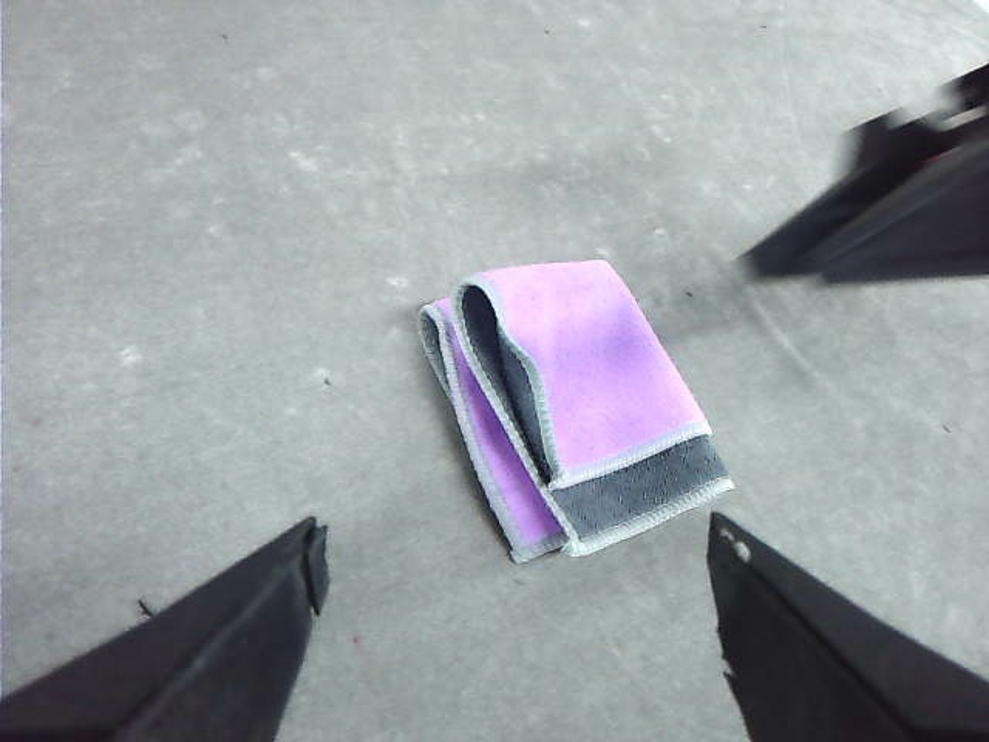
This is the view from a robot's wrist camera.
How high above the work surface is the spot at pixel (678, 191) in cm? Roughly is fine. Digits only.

0

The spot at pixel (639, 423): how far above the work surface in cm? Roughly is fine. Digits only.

3

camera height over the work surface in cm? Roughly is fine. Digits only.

28

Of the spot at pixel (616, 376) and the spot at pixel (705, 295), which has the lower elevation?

spot at pixel (705, 295)

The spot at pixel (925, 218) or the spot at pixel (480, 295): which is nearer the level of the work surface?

spot at pixel (480, 295)

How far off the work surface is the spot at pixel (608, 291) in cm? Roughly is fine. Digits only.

3

